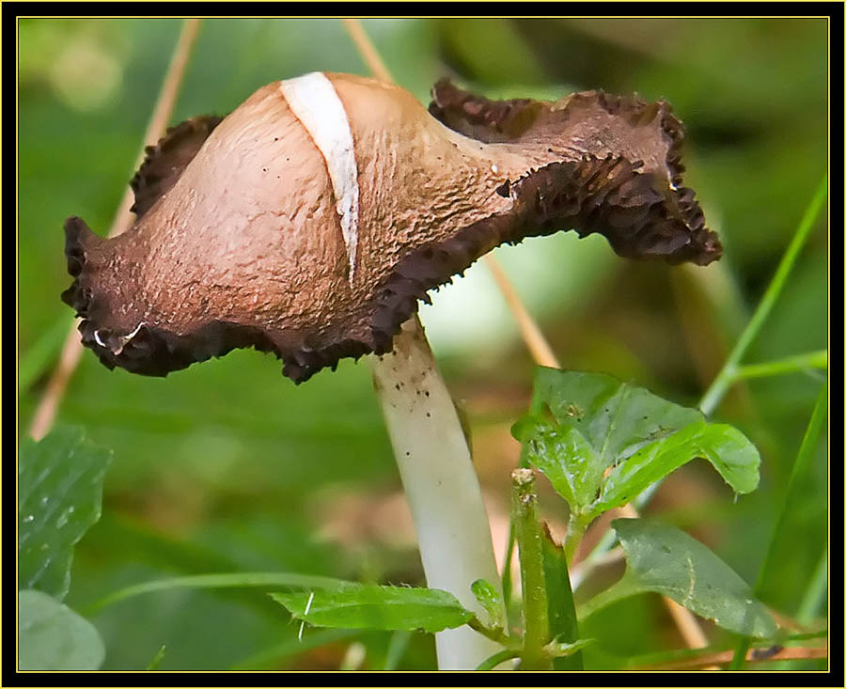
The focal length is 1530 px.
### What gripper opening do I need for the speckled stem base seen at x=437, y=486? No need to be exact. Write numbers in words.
Five millimetres.

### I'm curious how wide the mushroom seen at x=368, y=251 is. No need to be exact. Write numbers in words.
Forty-four millimetres.

